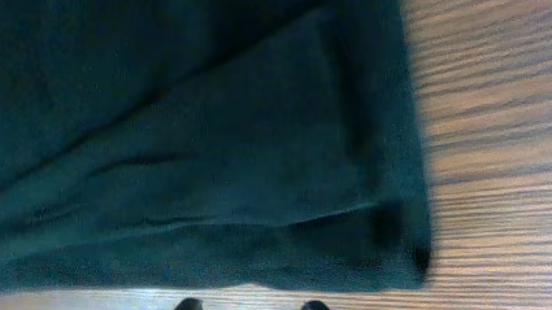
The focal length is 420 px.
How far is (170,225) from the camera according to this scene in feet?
0.570

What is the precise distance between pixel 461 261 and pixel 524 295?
18 mm

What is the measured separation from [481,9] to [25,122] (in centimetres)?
20.5

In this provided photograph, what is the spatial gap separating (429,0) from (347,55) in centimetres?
2.6

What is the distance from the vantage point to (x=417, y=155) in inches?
5.02

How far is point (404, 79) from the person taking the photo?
0.124 meters

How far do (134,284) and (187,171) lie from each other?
77 millimetres

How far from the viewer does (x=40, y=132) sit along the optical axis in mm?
202

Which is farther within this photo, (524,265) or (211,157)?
(211,157)

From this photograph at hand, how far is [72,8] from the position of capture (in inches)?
6.91

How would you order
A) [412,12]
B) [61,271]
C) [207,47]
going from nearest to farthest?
[412,12] < [207,47] < [61,271]

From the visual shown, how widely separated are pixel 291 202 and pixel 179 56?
0.067 m

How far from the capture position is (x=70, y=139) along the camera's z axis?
193 millimetres

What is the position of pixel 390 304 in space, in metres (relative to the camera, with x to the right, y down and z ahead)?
(0.039, 0.051, 0.145)

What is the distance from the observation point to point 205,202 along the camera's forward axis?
0.534 ft

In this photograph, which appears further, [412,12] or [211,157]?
[211,157]

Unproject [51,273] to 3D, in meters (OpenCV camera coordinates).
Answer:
(-0.128, 0.068, 0.231)

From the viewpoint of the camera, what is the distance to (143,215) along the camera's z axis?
0.589 feet

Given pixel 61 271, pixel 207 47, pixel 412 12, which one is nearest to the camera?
pixel 412 12

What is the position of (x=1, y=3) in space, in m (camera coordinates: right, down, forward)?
(-0.133, -0.074, 0.197)

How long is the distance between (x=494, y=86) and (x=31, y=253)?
0.242 metres

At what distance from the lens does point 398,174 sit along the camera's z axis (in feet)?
0.428

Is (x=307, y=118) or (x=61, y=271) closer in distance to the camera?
(x=307, y=118)
